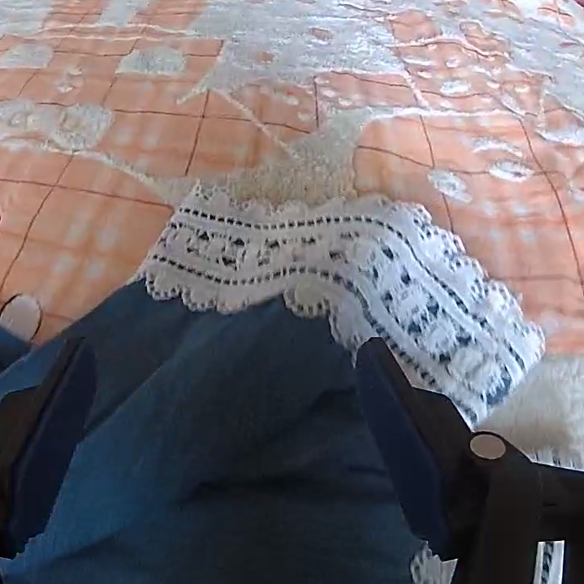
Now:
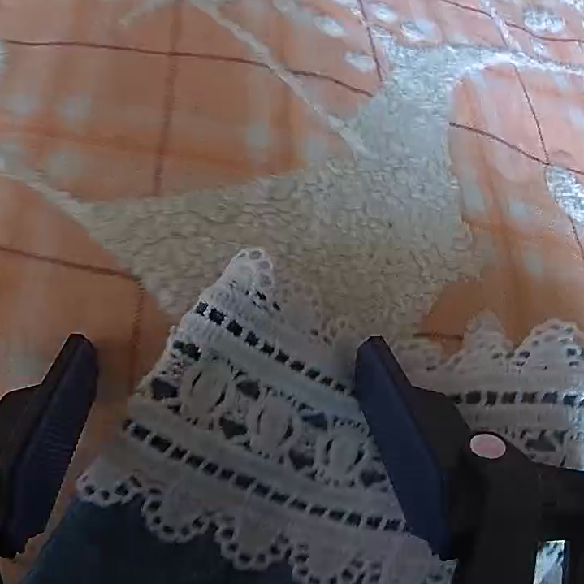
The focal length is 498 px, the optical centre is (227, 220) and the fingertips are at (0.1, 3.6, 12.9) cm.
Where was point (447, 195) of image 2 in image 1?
[345, 177]
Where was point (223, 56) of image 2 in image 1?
[228, 117]
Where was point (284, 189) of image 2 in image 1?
[250, 173]
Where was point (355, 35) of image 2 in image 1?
[306, 104]
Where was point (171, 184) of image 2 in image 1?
[194, 171]
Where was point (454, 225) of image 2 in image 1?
[345, 190]
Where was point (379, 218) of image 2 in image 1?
[300, 185]
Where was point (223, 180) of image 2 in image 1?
[220, 169]
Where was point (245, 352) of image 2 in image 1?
[200, 221]
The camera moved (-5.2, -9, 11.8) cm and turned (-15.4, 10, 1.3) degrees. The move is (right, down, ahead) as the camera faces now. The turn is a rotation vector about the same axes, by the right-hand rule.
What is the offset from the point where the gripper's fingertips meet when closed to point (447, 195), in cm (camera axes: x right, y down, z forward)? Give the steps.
Same point in image 1: (345, 177)
Lens distortion: noticeable, but triangulation still works here
With the camera's turn undone = (345, 177) rotated by (15.4, -10, -1.3) degrees = (257, 36)
Parallax in x = 257 - 447 = -190 px
Pixels from centre = 257 - 227 = 30 px
Depth = (focal length · move right - pixels from centre · move ahead) / parallax = (498 · (-5.2) - 30 · 11.8) / (-190) = (-2589.6 - 354) / (-190) = -2943.6 / (-190) = 15.5 cm
Right of the camera ≈ 7.4 cm
Down from the camera ≈ -0.9 cm
From the fingertips = (right, down, depth) - fingertips = (7.4, -0.9, 15.5) - (0.1, 3.6, 12.9) = (7.3, -4.5, 2.6) cm
Between the fingers? no
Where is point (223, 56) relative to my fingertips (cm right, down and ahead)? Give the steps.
Same point in image 1: (228, 117)
Lens distortion: small
With the camera's turn undone = (228, 117) rotated by (15.4, -10, -1.3) degrees = (131, -37)
Parallax in y = -37 - 56 = -93 px
Pixels from centre = -37 - 220 = -257 px
Depth = (focal length · move down - pixels from centre · move ahead) / parallax = (498 · (-9) - (-257) · 11.8) / (-93) = (-4482 - (-3032.6)) / (-93) = -1449.4 / (-93) = 15.6 cm
Right of the camera ≈ -0.1 cm
Down from the camera ≈ -5.4 cm
From the fingertips = (right, down, depth) - fingertips = (-0.1, -5.4, 15.6) - (0.1, 3.6, 12.9) = (-0.2, -9.0, 2.7) cm
Between the fingers? no
